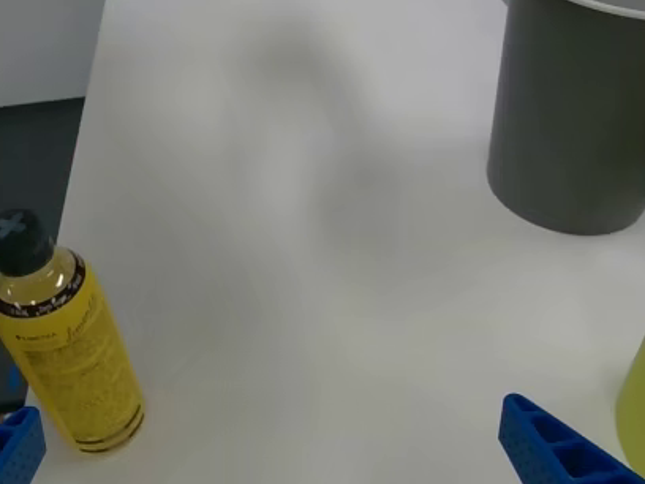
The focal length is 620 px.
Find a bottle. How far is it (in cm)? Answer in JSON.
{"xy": [59, 353], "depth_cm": 35.6}
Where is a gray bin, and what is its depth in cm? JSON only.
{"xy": [574, 108], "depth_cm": 48.6}
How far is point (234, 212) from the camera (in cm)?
62.5
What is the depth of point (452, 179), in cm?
64.7
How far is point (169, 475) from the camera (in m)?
0.437
